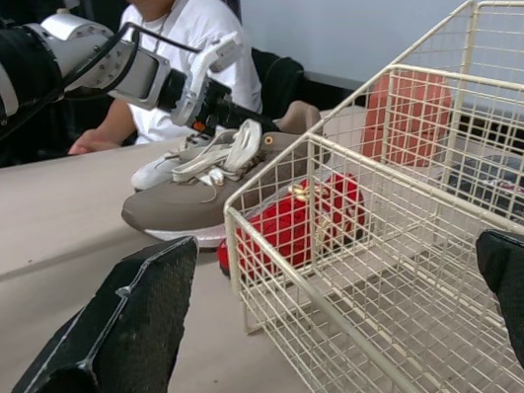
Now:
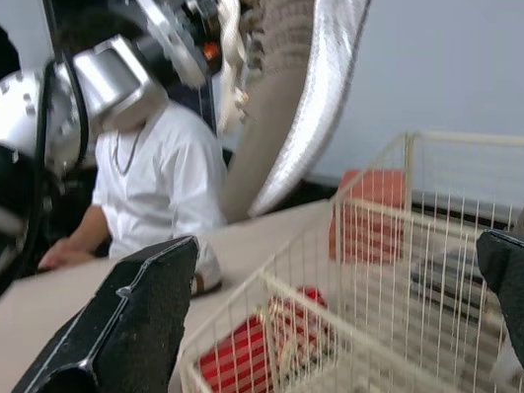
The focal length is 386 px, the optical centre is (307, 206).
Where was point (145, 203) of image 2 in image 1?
hidden
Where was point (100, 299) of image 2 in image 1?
on the gripper
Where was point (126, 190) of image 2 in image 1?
hidden
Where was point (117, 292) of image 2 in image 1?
on the gripper
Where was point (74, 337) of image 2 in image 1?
on the gripper
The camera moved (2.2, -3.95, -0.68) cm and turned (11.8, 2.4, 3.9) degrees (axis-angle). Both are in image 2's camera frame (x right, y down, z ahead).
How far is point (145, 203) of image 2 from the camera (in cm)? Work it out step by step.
Same point in image 1: hidden, so can't triangulate
Depth by eye ≈ 92.9 cm
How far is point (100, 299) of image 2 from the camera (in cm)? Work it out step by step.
Same point in image 1: it moves with the camera, so can't triangulate
Depth by eye ≈ 6.5 cm
